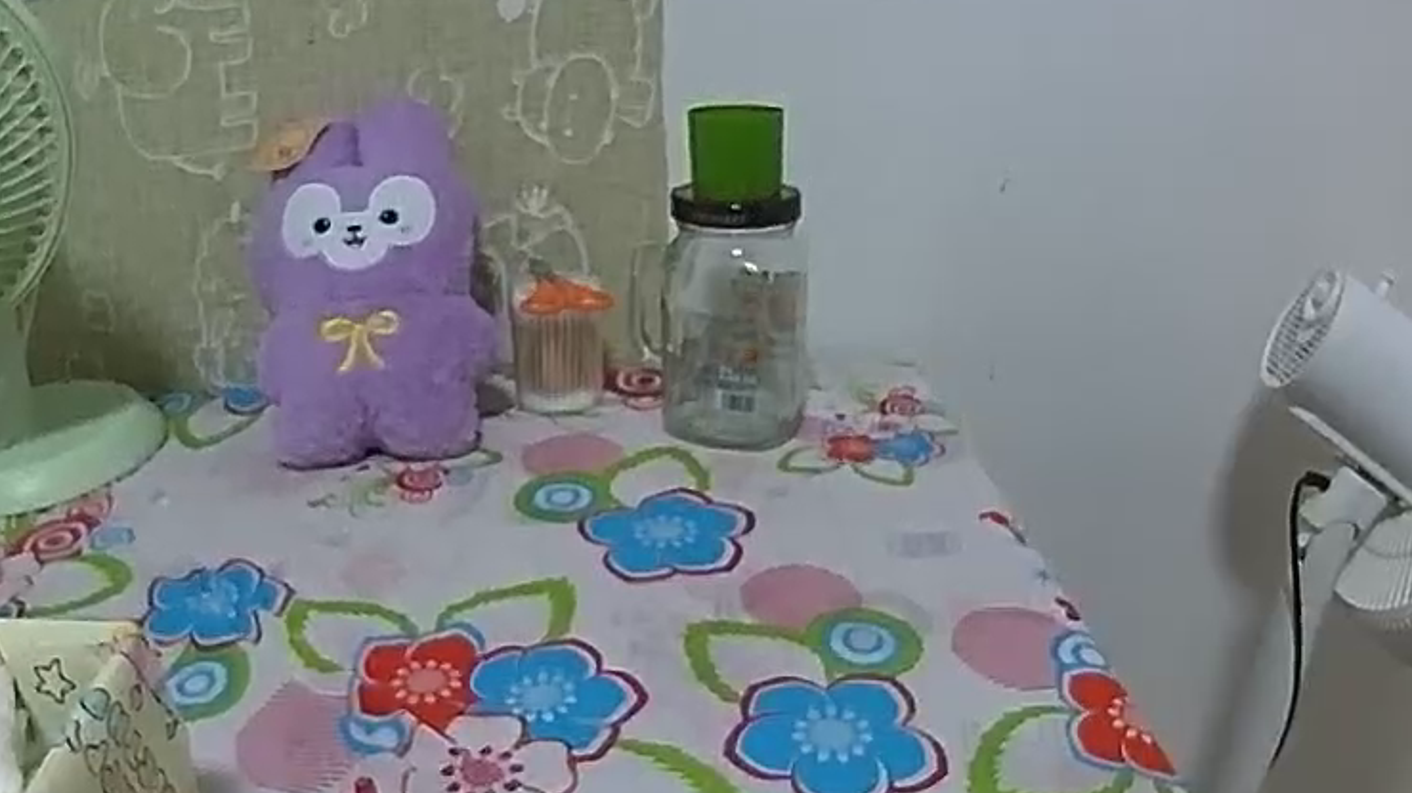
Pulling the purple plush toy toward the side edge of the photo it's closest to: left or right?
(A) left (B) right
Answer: A
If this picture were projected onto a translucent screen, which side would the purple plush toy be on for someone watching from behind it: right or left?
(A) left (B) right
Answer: B
